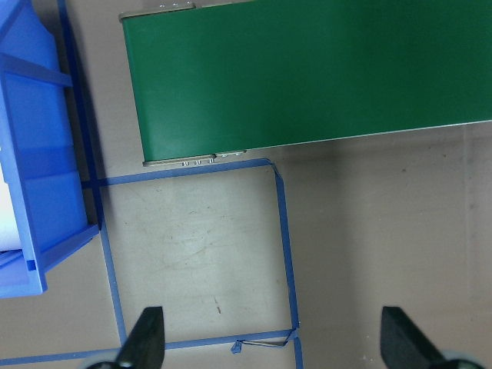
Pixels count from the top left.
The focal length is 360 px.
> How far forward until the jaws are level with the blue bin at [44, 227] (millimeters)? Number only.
208
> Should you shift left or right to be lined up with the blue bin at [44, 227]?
left
